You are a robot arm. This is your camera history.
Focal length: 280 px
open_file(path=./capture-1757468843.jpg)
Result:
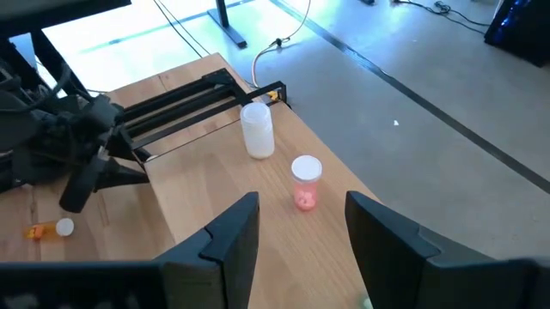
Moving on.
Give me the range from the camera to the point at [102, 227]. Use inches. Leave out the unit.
17.4
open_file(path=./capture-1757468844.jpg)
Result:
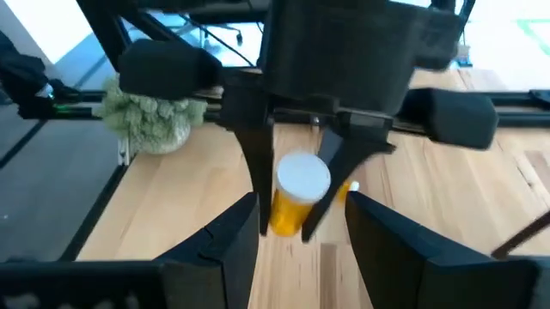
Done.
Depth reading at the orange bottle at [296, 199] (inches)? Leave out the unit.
5.0
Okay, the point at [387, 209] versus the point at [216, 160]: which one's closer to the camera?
point at [387, 209]
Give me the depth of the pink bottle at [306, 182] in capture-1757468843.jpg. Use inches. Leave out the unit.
9.5
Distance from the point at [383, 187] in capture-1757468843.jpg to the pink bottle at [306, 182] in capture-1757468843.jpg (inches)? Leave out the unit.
51.3
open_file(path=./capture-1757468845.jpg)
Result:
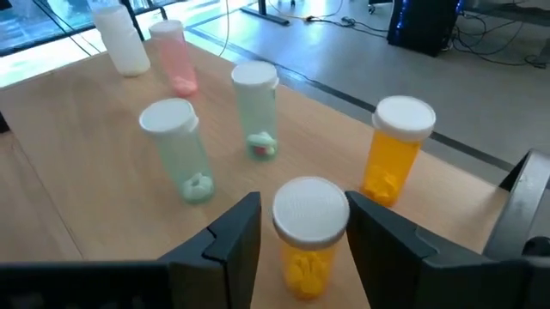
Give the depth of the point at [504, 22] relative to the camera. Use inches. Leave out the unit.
103.1
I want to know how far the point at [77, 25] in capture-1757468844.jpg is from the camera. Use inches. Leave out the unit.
98.0
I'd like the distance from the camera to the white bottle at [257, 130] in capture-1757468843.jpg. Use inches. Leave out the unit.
11.5
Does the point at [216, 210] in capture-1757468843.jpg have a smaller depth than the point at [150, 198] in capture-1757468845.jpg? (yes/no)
no
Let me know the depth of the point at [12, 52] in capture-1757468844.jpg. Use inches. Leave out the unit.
19.0
